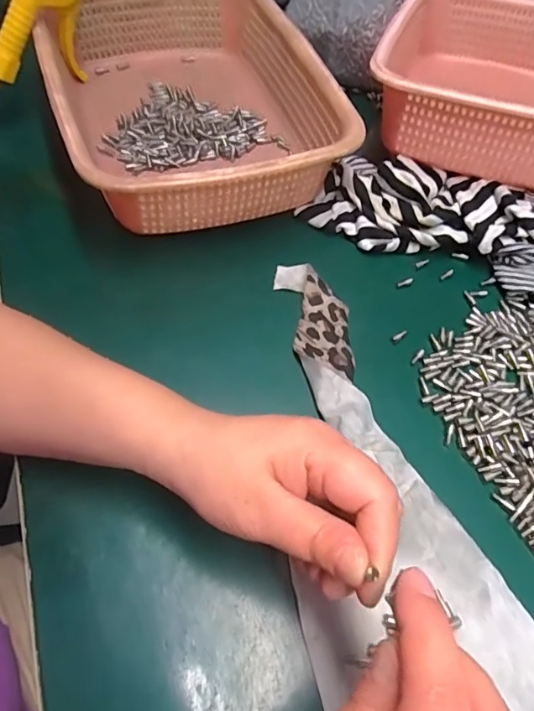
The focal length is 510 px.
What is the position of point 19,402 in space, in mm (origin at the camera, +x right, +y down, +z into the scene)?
(-126, 24, 262)

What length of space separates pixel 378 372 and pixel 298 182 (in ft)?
0.519

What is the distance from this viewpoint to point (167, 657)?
0.809 feet

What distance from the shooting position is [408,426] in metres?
0.331

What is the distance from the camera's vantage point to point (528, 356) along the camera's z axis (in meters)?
0.362

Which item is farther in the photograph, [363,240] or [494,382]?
[363,240]

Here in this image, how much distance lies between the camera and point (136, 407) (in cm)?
25.2

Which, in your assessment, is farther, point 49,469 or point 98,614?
point 49,469

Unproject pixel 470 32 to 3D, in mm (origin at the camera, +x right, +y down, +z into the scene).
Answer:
(226, -358, 558)

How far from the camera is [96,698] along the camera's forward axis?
0.775 feet

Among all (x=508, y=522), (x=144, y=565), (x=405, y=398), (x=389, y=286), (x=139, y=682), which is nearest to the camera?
(x=139, y=682)

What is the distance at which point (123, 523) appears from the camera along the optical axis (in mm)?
280

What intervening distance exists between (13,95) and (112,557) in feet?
1.339

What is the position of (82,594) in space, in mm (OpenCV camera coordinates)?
(-93, 121, 259)

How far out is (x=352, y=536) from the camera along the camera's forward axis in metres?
0.201

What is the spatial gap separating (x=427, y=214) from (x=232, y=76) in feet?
0.965

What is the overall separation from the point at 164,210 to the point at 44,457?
190 millimetres

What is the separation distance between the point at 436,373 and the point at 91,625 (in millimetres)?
257

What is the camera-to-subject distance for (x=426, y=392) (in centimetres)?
34.3

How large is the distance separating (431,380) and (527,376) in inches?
2.79

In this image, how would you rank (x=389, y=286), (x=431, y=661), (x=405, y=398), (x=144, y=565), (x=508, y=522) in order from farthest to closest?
1. (x=389, y=286)
2. (x=405, y=398)
3. (x=508, y=522)
4. (x=144, y=565)
5. (x=431, y=661)

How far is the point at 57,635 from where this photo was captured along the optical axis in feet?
0.816

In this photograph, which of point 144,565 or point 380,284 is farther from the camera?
point 380,284
